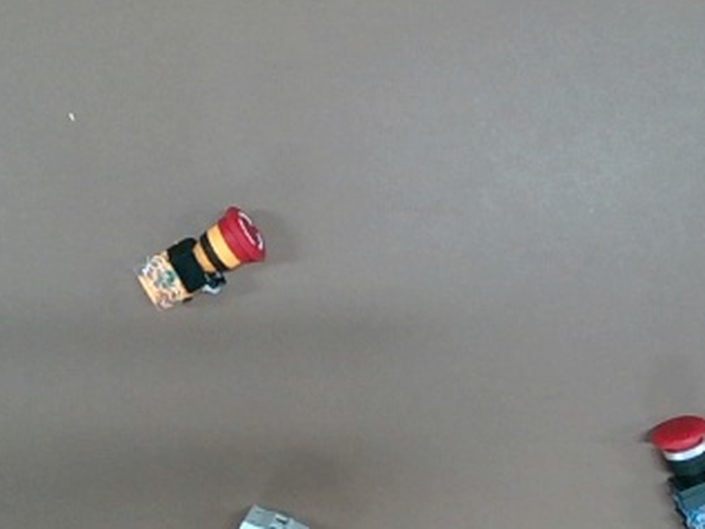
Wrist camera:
Report the depth value at the point at (7, 516).
A: 60.5 cm
B: 28.6 cm
A

How distant is the point at (7, 516) from the point at (472, 301)?
A: 18.1 cm
B: 139.0 cm
C: 70.5 cm
D: 35.7 cm
D

Need depth of the point at (594, 330) from the camera.
A: 256.7 cm
B: 119.9 cm
C: 56.0 cm
D: 549.6 cm
C

What's the camera's distance to the point at (381, 427)?
A: 28.4 cm
B: 117.2 cm
C: 57.7 cm
D: 238.1 cm
C

